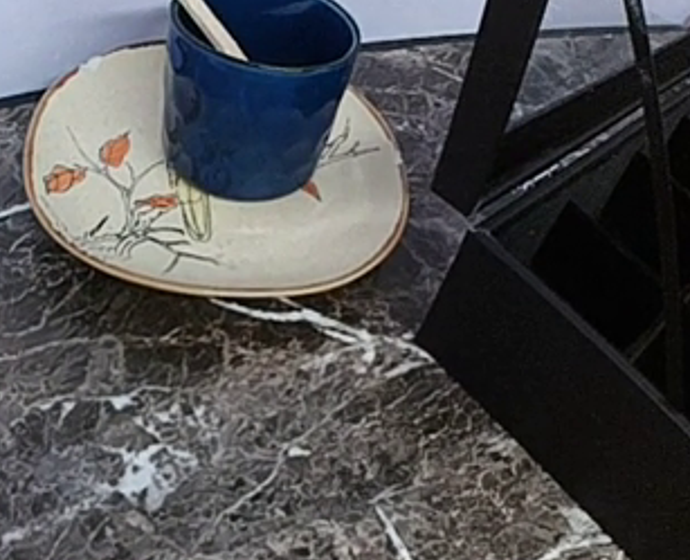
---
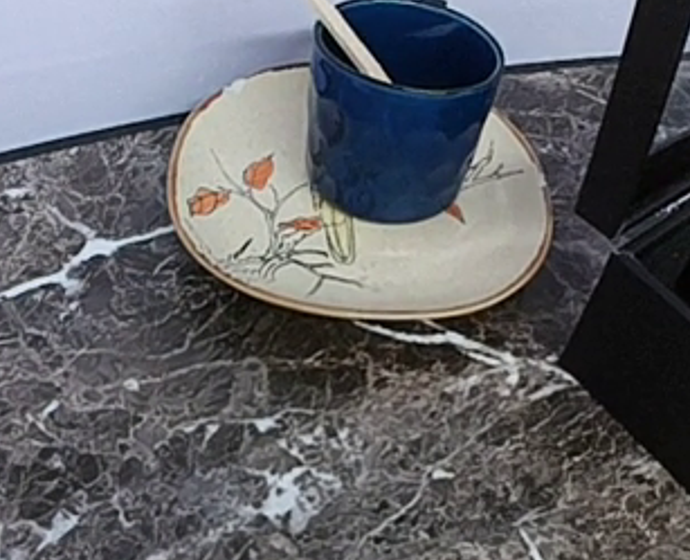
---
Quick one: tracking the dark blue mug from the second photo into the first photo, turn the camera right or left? left
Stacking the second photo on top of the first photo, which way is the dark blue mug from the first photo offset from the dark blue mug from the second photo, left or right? left
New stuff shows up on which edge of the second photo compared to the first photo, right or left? left
